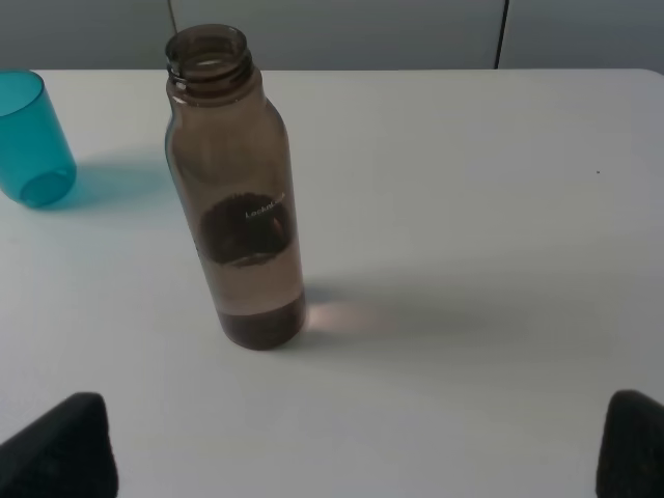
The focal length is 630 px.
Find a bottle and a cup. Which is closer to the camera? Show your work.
Bottle: at (236, 196), depth ~ 34.5 cm
Cup: at (32, 140), depth ~ 52.0 cm
Comparison: 34.5 < 52.0
Answer: bottle
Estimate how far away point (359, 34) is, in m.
0.798
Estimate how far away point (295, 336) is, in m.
0.462
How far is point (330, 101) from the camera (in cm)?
64.8
